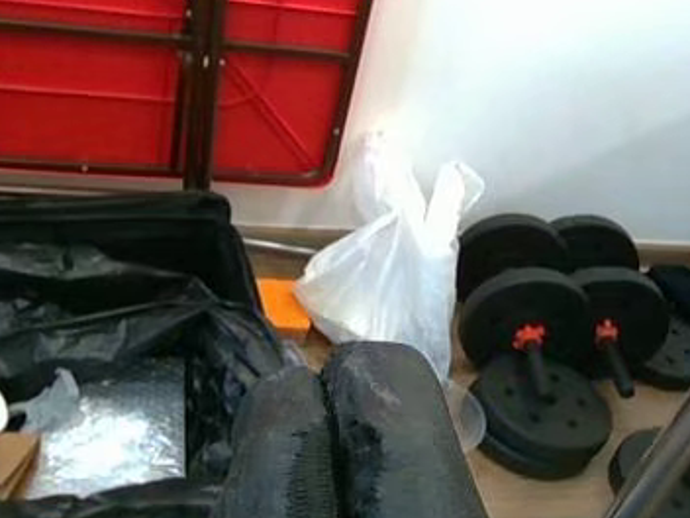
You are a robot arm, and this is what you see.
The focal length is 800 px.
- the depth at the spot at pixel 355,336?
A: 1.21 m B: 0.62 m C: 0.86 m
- A
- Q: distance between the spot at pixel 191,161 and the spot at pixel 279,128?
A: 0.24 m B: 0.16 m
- B
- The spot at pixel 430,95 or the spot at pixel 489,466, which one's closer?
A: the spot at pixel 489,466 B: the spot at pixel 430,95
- A
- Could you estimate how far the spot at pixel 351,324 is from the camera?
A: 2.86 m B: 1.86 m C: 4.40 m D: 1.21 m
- D
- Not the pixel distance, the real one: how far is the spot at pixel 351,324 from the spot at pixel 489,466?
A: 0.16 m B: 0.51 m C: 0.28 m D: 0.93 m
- C
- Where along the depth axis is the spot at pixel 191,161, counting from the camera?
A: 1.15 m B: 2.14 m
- A
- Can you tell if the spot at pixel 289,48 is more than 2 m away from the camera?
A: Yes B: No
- B
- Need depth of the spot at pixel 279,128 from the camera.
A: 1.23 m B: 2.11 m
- A
